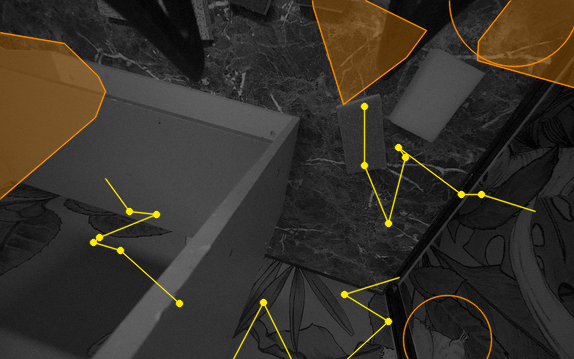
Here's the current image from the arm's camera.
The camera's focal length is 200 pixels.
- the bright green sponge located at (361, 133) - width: 7 centimeters
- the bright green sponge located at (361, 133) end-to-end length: 11 centimeters
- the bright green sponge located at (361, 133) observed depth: 34 centimeters
